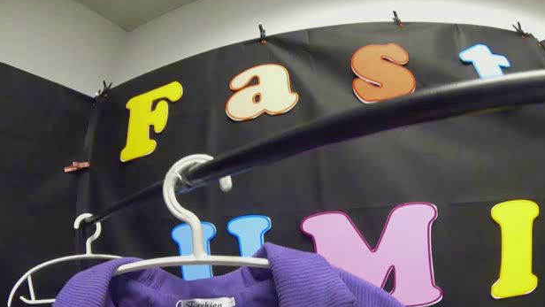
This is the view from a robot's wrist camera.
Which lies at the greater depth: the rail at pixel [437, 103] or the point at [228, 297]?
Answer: point at [228, 297]
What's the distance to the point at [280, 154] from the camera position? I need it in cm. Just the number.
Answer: 17.0
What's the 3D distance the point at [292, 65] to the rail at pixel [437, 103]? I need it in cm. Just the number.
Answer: 81.4
